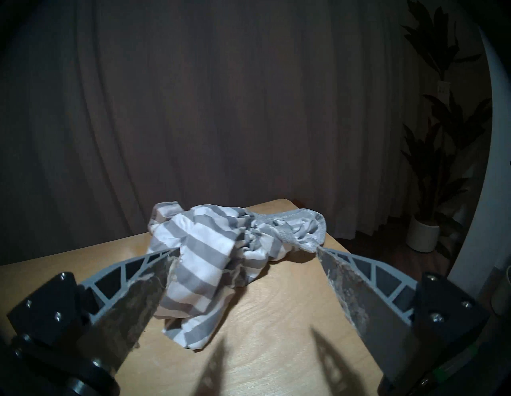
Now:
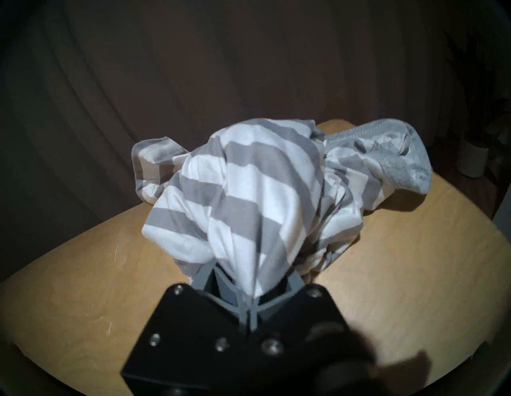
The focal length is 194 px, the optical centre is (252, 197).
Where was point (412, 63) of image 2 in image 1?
[368, 157]
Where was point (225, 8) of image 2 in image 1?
[225, 100]
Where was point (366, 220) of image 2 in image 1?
[275, 265]
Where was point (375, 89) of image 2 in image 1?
[332, 177]
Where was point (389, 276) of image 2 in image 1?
[279, 293]
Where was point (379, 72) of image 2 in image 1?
[337, 164]
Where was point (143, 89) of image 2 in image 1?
[147, 146]
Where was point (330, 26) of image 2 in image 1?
[302, 125]
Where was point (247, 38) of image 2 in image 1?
[237, 127]
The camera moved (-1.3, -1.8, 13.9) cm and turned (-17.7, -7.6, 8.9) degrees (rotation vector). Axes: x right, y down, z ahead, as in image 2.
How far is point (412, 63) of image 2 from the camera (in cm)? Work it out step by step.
Match in image 1: (368, 157)
Lens distortion: too large to triangulate
Estimated depth ≈ 75.7 cm
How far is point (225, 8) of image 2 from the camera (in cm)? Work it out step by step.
Match in image 1: (225, 100)
Lens distortion: too large to triangulate
Estimated depth ≈ 54.5 cm
